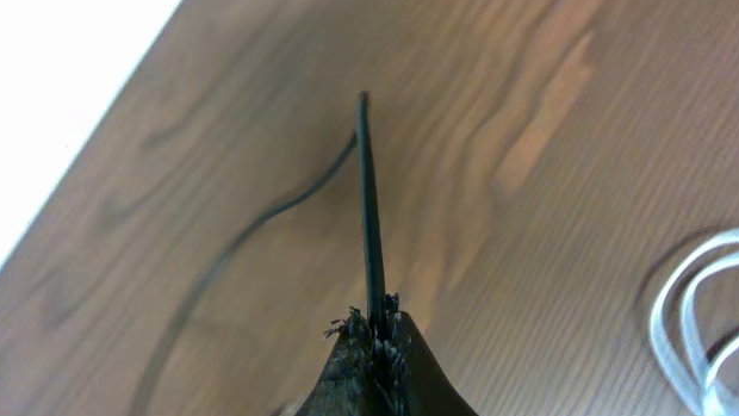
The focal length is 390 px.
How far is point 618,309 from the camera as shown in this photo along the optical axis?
21.2cm

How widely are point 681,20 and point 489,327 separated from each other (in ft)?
0.72

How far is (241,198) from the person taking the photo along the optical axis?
0.29 metres

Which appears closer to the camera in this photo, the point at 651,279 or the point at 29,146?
the point at 651,279

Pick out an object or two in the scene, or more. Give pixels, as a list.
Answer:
- stretched cable (370, 210)

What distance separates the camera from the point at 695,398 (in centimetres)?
19.4

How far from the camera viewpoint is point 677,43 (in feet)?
0.76

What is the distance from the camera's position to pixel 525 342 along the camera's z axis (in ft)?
0.73

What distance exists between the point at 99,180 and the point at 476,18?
34.0cm

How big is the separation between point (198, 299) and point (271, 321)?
0.207 ft

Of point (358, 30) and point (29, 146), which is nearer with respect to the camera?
point (358, 30)

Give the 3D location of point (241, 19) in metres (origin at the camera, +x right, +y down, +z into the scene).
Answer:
(-0.111, -0.163, 0.332)

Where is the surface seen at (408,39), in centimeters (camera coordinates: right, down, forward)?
(2.9, -12.3, 28.3)

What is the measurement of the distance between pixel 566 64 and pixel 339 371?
0.829 feet

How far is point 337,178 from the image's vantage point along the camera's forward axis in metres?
0.28

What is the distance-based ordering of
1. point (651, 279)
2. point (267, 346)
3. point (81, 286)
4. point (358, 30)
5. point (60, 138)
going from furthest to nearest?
point (60, 138) > point (81, 286) > point (358, 30) > point (267, 346) > point (651, 279)

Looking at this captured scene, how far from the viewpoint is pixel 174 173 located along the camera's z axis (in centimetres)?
31.8

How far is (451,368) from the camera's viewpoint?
0.749 feet
